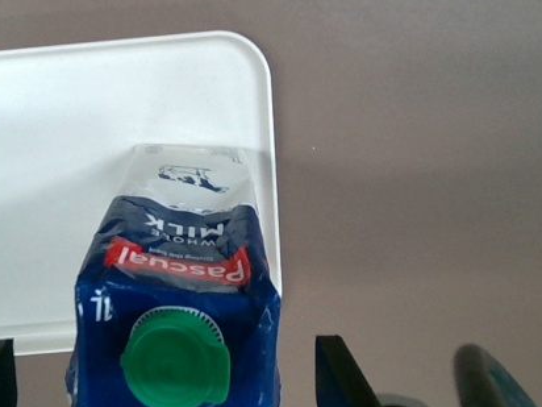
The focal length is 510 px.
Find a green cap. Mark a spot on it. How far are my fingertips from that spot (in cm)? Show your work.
Where the fingertips would meet: at (165, 345), depth ≈ 16.4 cm
Green cap: at (176, 361), depth ≈ 16.1 cm
Forward = object depth - fingertip depth = 16.1 - 16.4 = -0.3 cm
Right of the fingertips ≈ 0.4 cm
Down from the fingertips ≈ 0.4 cm
Straight-line distance = sqrt(forward^2 + right^2 + down^2) = sqrt((-0.3)^2 + 0.4^2 + 0.4^2) = 0.6 cm
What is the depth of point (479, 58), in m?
0.349
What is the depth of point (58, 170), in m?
0.357
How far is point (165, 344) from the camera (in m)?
0.161
